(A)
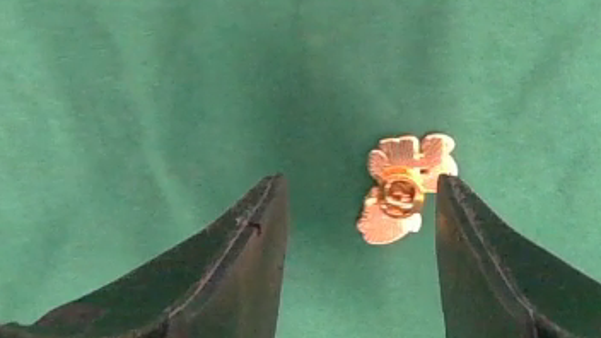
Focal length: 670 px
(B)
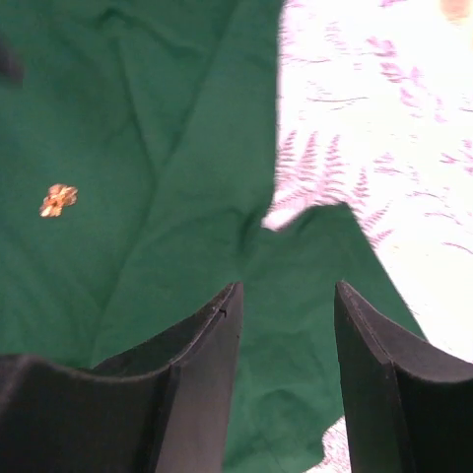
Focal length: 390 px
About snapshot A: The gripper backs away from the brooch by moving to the left.
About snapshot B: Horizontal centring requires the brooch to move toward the right.
